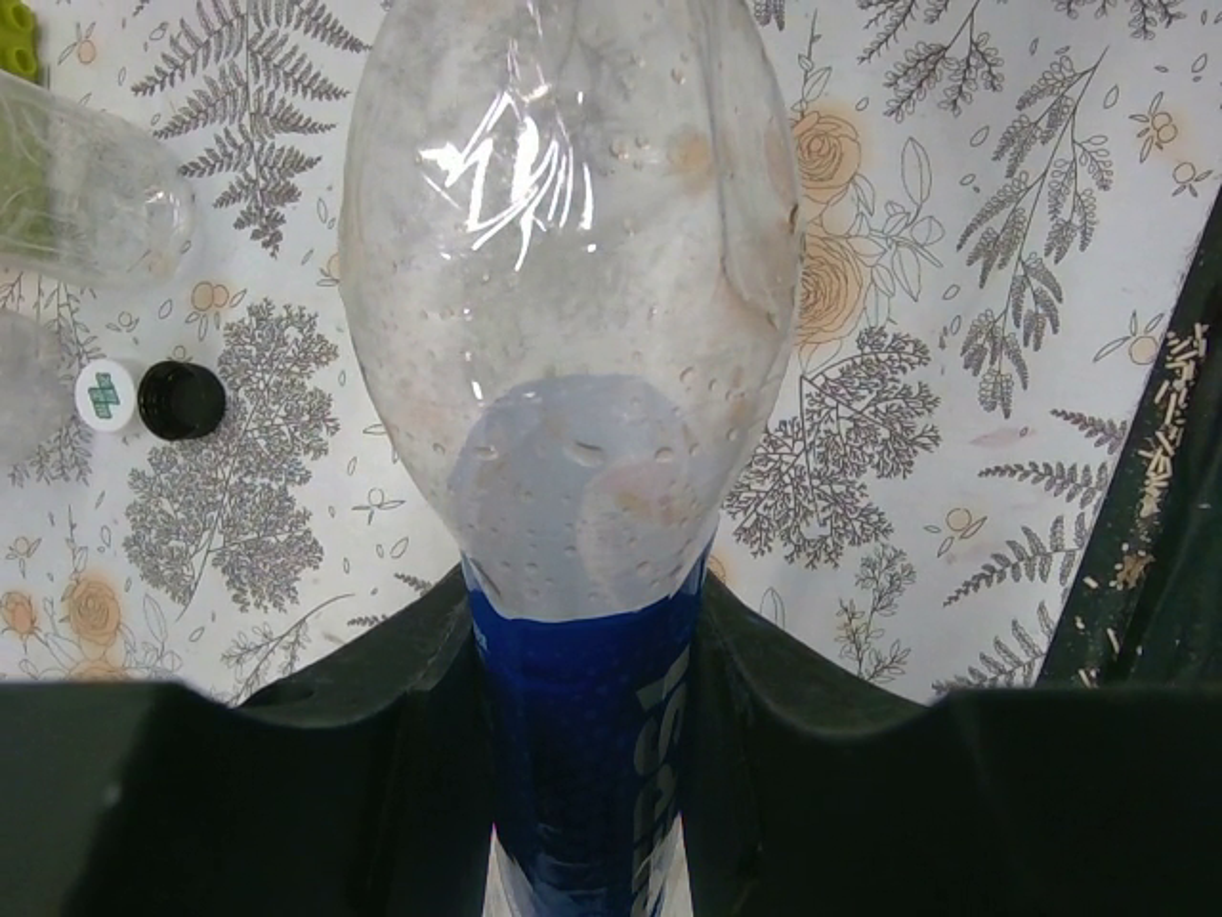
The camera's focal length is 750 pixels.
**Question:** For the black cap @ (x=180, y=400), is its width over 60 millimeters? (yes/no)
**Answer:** No.

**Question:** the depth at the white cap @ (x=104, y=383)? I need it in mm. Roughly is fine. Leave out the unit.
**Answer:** 287

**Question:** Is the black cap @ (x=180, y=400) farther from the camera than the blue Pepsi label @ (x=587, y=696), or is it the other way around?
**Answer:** black cap

